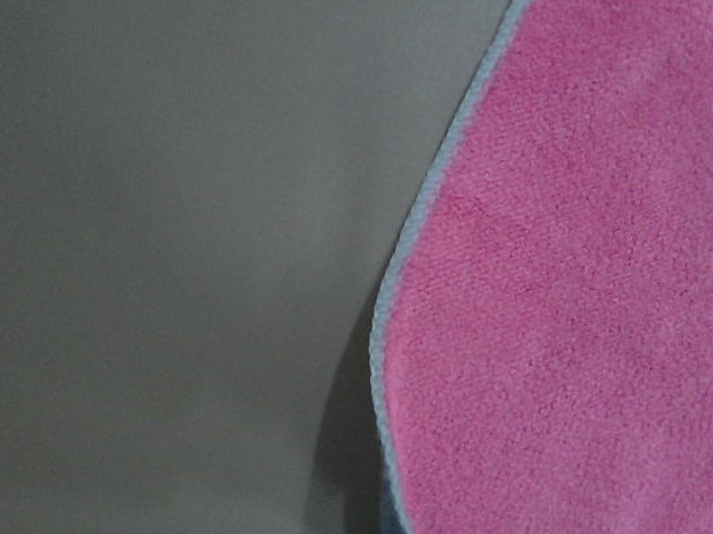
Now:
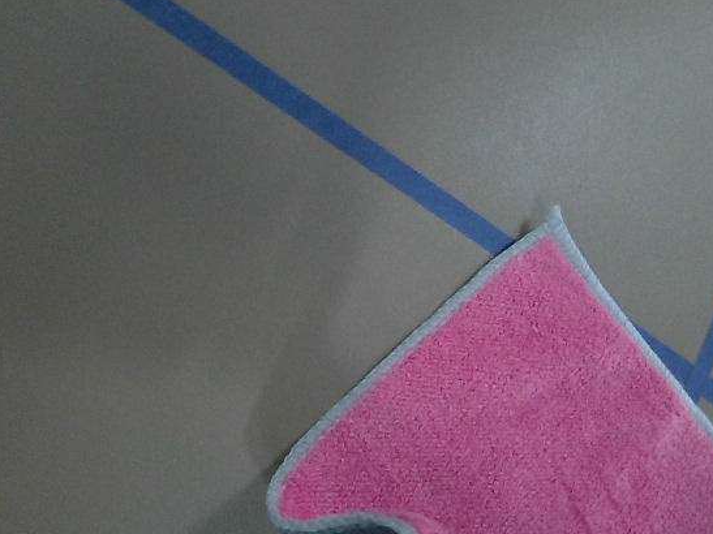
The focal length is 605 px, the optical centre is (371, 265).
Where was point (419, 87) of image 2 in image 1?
out of view
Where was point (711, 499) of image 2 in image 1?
out of view
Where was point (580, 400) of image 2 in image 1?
[694, 73]
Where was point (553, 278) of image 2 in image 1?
out of view
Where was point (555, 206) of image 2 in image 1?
out of view
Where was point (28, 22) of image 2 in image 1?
out of view
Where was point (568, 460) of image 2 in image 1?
[704, 144]
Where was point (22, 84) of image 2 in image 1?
out of view
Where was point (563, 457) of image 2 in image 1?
[697, 142]
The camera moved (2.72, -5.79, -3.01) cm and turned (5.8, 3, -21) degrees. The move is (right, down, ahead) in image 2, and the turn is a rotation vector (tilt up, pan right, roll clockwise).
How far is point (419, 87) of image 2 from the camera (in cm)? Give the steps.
Same point in image 1: out of view, so can't triangulate
Depth by eye ≈ 23.3 cm
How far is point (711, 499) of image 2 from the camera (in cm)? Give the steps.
Same point in image 1: out of view, so can't triangulate
Depth by eye ≈ 26.6 cm
